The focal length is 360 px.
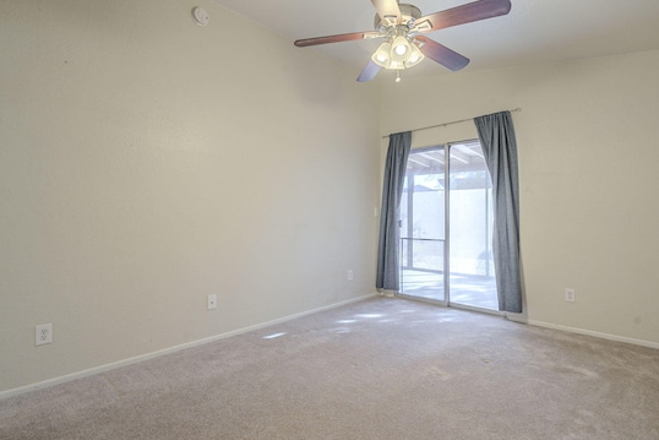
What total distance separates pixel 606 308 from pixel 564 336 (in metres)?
0.45

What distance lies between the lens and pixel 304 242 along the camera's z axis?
3907mm

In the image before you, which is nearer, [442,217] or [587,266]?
[587,266]

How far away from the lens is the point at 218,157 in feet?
10.4

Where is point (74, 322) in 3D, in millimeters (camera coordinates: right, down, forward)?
(-1668, 672, 2486)

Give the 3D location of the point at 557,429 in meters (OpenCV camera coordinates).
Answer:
(1.17, 1.07, 1.82)

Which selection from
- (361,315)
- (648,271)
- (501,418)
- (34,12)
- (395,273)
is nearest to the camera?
(501,418)

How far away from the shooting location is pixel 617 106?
3042 millimetres

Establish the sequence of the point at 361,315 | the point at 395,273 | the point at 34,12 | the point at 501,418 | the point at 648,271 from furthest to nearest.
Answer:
the point at 395,273 → the point at 361,315 → the point at 648,271 → the point at 34,12 → the point at 501,418

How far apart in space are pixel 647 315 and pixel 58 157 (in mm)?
4622

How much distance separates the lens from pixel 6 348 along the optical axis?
2.26 m

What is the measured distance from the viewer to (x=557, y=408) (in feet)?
6.61

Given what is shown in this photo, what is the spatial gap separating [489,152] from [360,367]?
257cm

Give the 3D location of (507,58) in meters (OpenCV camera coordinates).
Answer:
(1.74, -1.57, 3.39)

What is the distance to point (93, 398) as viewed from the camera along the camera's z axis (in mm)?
2227

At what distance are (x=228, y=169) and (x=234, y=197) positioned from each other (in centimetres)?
26

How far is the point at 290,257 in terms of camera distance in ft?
12.4

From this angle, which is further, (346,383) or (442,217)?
(442,217)

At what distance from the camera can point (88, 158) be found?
2519mm

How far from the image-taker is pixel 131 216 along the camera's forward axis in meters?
2.72

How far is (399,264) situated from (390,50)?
3.11m

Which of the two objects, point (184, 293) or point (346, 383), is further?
point (184, 293)

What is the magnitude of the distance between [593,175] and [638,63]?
39.3 inches
